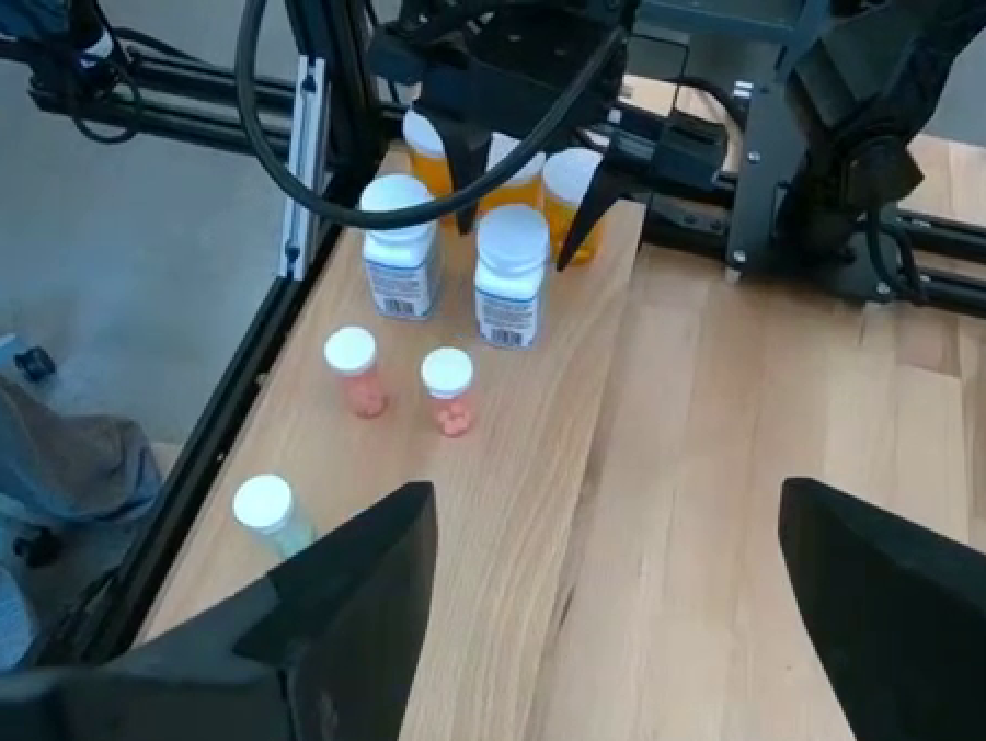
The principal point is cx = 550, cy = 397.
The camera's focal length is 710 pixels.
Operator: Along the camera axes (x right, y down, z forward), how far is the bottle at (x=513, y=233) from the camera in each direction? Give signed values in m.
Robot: (-0.019, -0.083, 0.385)
